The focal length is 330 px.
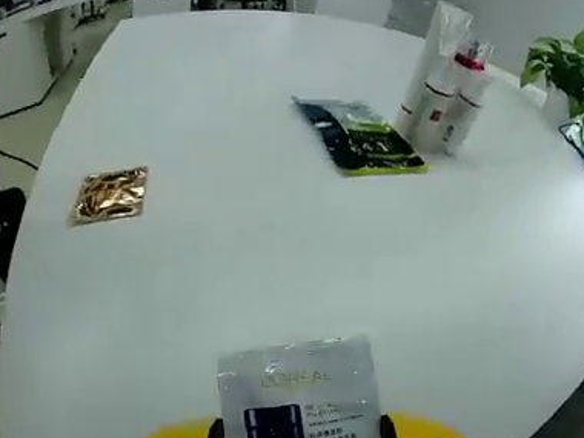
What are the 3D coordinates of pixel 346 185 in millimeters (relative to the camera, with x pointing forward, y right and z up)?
(296, 50, 32)

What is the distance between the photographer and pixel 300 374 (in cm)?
10.8

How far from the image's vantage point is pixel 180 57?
19.17 inches

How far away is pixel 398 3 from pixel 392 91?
3.272 metres

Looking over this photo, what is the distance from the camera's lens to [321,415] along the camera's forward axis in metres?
0.094

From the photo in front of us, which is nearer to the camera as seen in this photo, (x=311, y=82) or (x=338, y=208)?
(x=338, y=208)

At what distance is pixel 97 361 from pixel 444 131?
1.378ft

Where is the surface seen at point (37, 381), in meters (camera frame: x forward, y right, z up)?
(0.131, -0.154, -0.089)

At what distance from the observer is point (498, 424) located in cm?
15.6

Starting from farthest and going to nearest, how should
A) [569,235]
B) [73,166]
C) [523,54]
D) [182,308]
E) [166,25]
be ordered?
[523,54] → [166,25] → [569,235] → [73,166] → [182,308]

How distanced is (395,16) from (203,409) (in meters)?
3.774

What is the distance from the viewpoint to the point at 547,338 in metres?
0.213

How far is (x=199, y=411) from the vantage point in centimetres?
14.5

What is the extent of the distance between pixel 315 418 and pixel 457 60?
40.0 cm

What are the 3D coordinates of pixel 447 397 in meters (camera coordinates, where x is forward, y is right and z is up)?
(0.169, 0.102, -0.111)

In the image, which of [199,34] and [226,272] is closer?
[226,272]

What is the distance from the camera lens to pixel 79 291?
7.08 inches

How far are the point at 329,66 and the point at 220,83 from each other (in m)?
0.220

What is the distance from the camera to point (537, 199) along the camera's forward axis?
38.1cm

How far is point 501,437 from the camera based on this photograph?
14.9cm

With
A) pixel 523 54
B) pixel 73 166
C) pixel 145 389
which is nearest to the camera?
pixel 145 389

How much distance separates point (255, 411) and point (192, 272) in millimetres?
125

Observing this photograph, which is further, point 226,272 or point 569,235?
point 569,235
